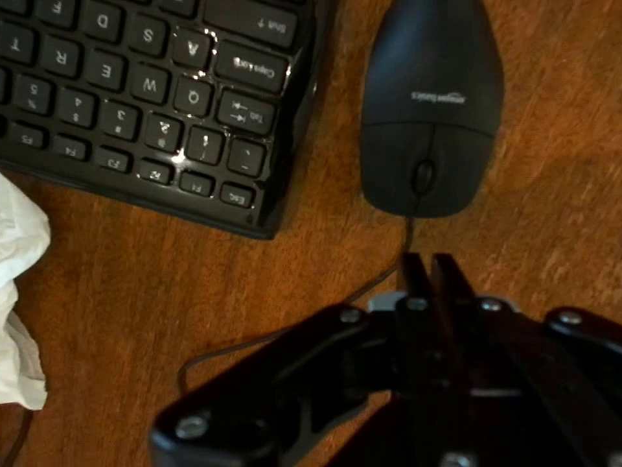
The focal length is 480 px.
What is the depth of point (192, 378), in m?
0.279
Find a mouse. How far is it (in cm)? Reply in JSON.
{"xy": [431, 78], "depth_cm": 19.6}
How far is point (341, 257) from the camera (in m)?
0.253
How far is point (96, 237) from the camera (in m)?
0.251
